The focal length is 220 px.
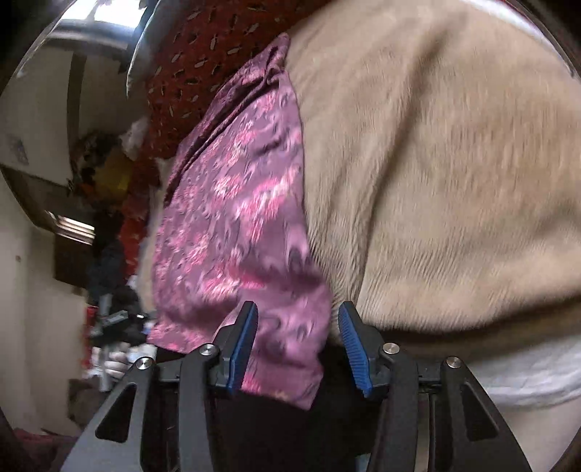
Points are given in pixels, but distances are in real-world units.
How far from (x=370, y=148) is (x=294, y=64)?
0.21m

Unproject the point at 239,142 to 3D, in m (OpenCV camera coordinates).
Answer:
(-0.065, -0.127, 0.242)

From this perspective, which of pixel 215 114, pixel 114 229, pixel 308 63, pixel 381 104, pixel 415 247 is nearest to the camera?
pixel 415 247

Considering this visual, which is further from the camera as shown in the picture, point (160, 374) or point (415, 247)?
point (415, 247)

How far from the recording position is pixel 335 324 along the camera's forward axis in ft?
0.37

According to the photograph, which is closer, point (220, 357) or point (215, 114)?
point (220, 357)

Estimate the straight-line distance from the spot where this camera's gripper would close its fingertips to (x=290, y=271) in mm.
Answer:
23

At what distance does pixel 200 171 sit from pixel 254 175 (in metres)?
0.18

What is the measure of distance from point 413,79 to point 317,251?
12.6cm

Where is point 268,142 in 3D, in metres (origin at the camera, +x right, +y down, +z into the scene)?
(-0.024, -0.099, 0.192)

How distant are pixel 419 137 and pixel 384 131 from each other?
0.02 metres

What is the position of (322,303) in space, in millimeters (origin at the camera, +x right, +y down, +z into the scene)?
(15, 29, 115)

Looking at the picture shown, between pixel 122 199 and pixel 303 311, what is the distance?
4.295 ft

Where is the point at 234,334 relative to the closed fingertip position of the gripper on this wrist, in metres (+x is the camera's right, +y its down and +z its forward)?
(-0.027, 0.001, -0.040)

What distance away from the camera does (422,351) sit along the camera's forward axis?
0.292 feet

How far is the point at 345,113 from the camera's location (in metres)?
0.13

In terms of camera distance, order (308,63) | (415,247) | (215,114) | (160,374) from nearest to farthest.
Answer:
(160,374)
(415,247)
(308,63)
(215,114)

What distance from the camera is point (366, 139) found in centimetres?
11.5

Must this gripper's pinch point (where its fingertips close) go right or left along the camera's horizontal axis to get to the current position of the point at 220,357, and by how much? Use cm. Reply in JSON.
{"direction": "left", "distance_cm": 2.9}

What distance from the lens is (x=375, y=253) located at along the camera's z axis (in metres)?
0.10

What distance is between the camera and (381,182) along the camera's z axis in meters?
0.10

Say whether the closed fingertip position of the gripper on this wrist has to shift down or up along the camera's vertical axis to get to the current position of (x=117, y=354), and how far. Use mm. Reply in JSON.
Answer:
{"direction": "down", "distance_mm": 162}

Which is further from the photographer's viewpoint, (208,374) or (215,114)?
(215,114)

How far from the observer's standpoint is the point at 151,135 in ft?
2.16

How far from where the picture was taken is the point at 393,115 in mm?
103

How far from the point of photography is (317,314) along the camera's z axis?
0.373 ft
